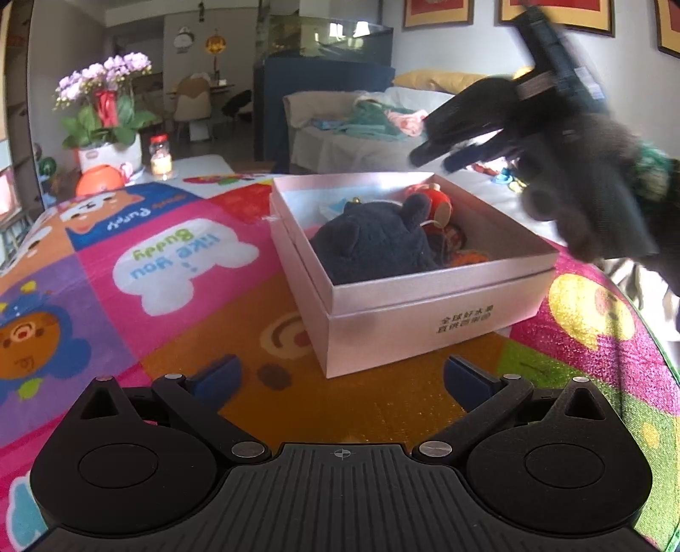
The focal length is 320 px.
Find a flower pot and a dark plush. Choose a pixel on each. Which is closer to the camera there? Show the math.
Flower pot: at (109, 154), depth ≈ 80.1 cm
Dark plush: at (376, 240), depth ≈ 19.6 cm
Comparison: 19.6 < 80.1
Answer: dark plush
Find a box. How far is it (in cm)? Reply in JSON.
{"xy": [364, 325], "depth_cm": 17.5}
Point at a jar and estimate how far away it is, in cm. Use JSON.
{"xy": [159, 148], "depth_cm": 95.3}
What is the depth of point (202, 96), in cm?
290.4
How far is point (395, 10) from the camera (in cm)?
177.6
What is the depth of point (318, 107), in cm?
172.5
